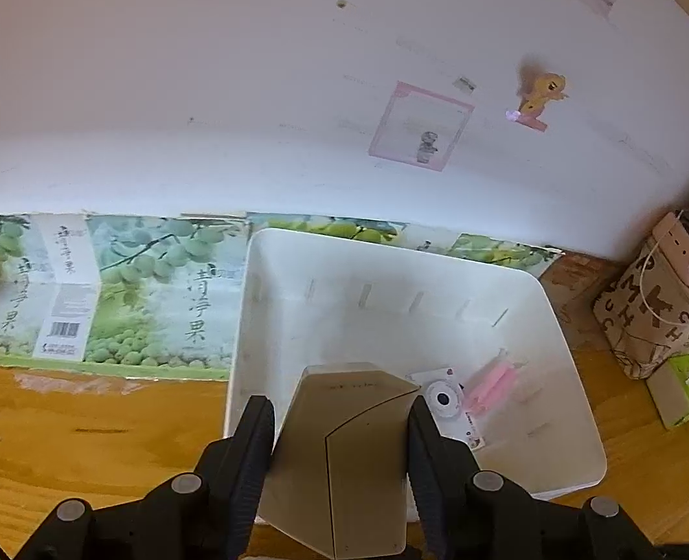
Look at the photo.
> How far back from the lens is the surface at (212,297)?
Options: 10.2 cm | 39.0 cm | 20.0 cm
39.0 cm
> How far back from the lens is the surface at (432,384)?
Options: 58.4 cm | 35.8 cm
35.8 cm
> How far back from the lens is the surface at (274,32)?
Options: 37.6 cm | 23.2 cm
23.2 cm
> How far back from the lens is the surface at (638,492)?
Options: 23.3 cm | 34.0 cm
34.0 cm
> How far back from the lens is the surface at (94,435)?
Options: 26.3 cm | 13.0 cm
26.3 cm
